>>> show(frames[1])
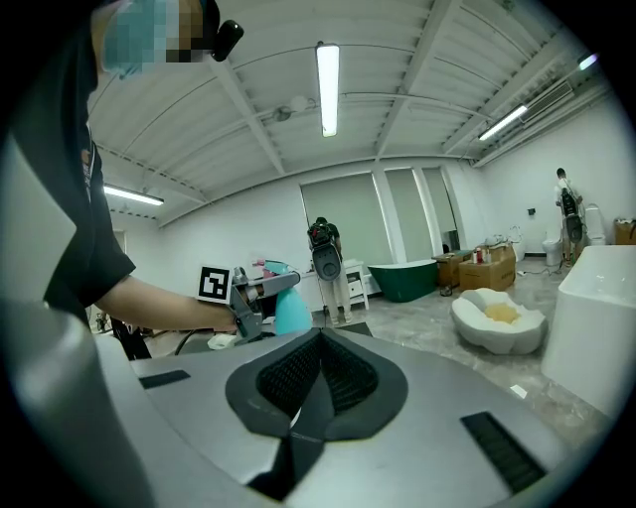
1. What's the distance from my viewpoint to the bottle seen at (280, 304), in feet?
1.0
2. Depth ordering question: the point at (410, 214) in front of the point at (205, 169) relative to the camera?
No.
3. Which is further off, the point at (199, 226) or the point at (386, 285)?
point at (199, 226)
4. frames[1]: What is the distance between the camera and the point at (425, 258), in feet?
9.4
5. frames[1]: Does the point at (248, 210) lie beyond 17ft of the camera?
No.
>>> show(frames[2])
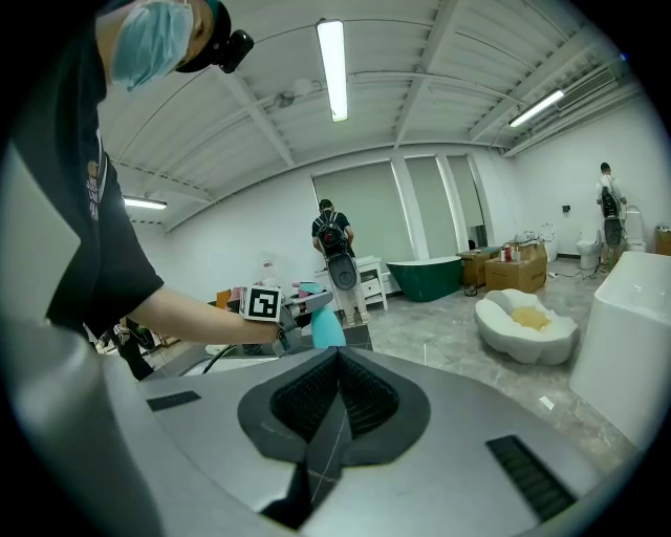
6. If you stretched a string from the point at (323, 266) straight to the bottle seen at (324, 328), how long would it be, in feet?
8.1
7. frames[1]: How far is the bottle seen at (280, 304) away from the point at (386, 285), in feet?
8.0
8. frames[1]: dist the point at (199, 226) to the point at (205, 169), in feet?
4.9
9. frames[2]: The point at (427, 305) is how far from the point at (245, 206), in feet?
12.0
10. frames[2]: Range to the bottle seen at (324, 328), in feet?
1.2
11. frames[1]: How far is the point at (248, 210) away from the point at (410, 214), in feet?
11.2
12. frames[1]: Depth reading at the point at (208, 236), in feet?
9.7
